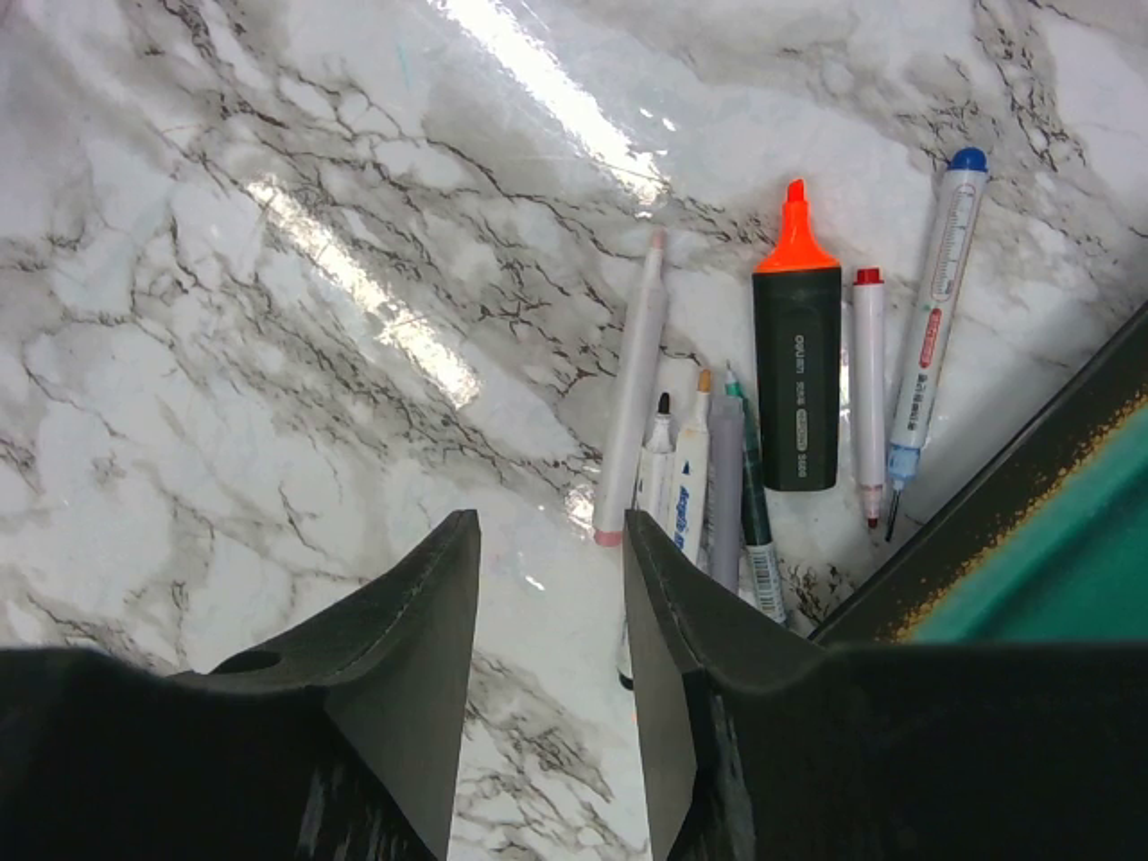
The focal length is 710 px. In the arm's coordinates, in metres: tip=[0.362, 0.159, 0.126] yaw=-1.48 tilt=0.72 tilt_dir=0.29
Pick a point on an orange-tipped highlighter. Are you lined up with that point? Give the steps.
Orange-tipped highlighter: pixel (799, 277)
Where the gripper would land if lowered vertically: (610, 442)
Error right in the image ≈ 0.060 m
Error up in the image ≈ 0.056 m
Image right, in the arm's axes = (cos(yaw), sin(yaw)) = (cos(-1.48), sin(-1.48)) = (0.091, -0.996)
Image up, in the arm's axes = (-sin(yaw), cos(yaw)) = (0.996, 0.091)
Move = error right * image right + error up * image up = 0.060 * (0.091, -0.996) + 0.056 * (0.996, 0.091) = (0.061, -0.055) m
New position = tip + move = (0.362, 0.159) + (0.061, -0.055) = (0.423, 0.104) m
Distance to move = sqrt(0.061^2 + (-0.055)^2) = 0.082 m
Lined up (within 0.02 m)? 0.082 >= 0.02, so no
